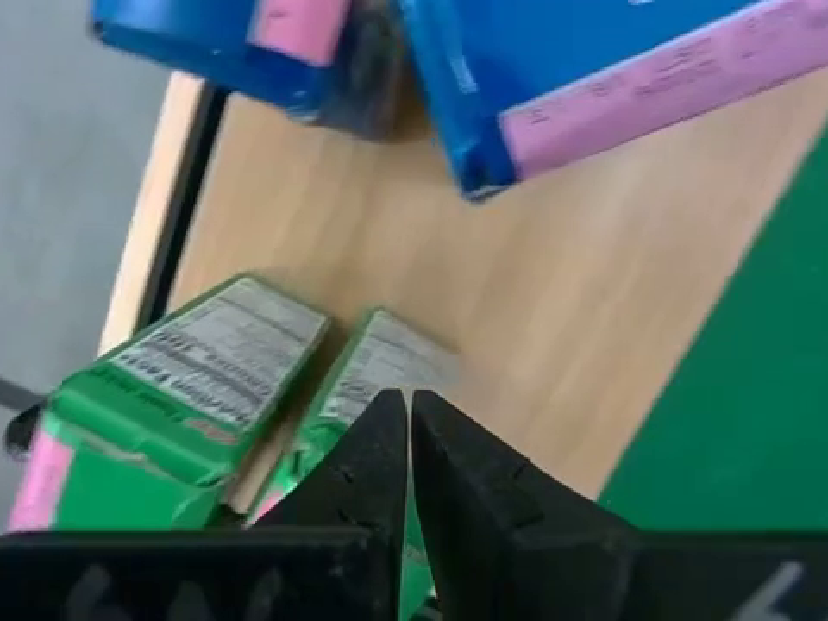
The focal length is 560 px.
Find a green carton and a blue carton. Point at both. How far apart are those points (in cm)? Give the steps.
Green carton: pixel (154, 420), depth ≈ 11.3 cm
Blue carton: pixel (556, 76), depth ≈ 8.0 cm
Difference in the image plane ≈ 8.9 cm
Depth difference = 11.3 - 8.0 = 3.3 cm
Total distance = √(difference in the image plane² + depth difference²) = √(8.9² + 3.3²) = 9.5 cm
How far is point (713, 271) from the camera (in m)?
0.200
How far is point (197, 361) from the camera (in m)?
0.140
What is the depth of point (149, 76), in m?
1.055
